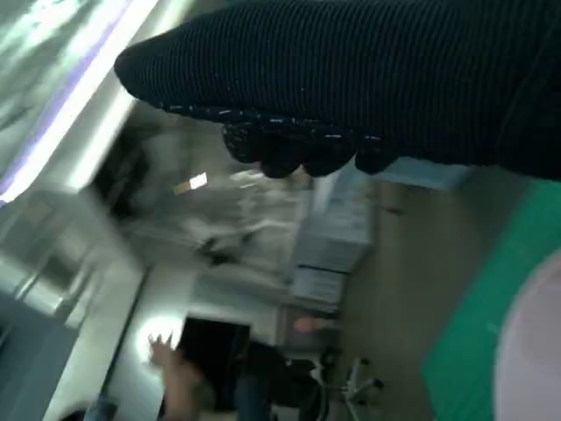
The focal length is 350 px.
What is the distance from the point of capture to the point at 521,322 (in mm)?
239

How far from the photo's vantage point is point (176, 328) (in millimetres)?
4563

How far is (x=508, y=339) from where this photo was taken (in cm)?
24.3

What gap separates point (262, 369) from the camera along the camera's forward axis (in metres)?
2.687

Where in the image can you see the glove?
(368,79)
